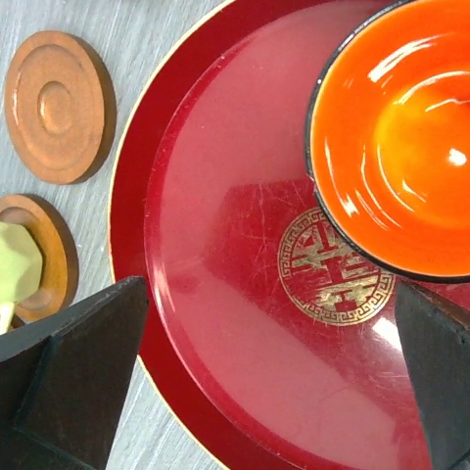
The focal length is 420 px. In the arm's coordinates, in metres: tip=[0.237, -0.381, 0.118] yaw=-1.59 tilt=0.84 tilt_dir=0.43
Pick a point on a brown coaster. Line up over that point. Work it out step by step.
Brown coaster: pixel (59, 97)
Spot straight below the gripper: (348, 248)
Error right in the image: about -0.220 m
Error up in the image: about 0.099 m
Image right, in the arm's axes = (cos(yaw), sin(yaw)) = (cos(-1.59), sin(-1.59)) = (-0.019, -1.000)
Image up, in the arm's axes = (-sin(yaw), cos(yaw)) = (1.000, -0.019)
Move = error right * image right + error up * image up = -0.220 * (-0.019, -1.000) + 0.099 * (1.000, -0.019) = (0.103, 0.218) m
Target = tip + move = (0.237, -0.381) + (0.103, 0.218) = (0.340, -0.163) m
Distance to move = sqrt(0.103^2 + 0.218^2) = 0.241 m
Lined up before the move (within 0.02 m)? 0.241 >= 0.02, so no
